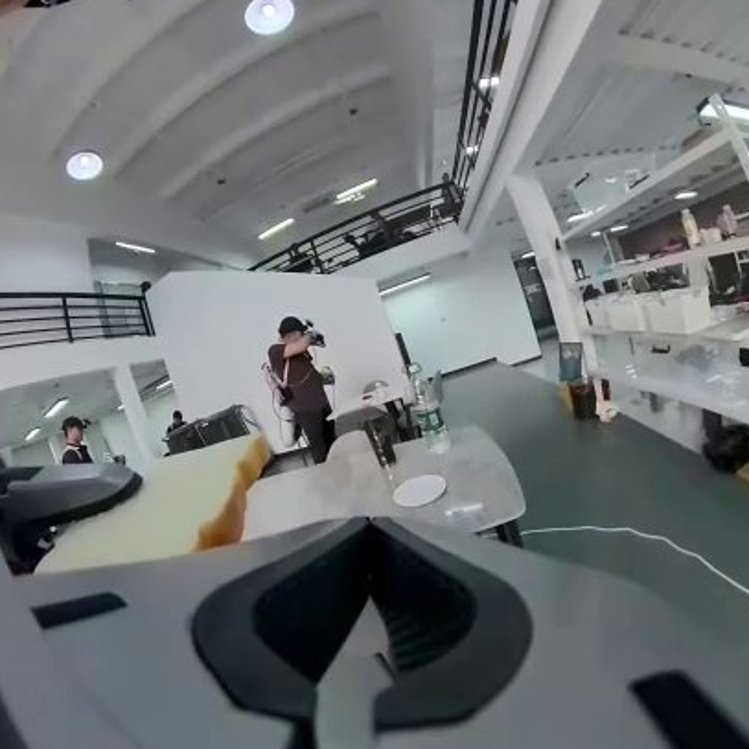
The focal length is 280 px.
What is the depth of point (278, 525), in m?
0.797
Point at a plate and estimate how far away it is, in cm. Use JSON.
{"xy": [418, 492], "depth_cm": 72.7}
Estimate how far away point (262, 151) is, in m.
3.703
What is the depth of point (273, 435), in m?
3.818
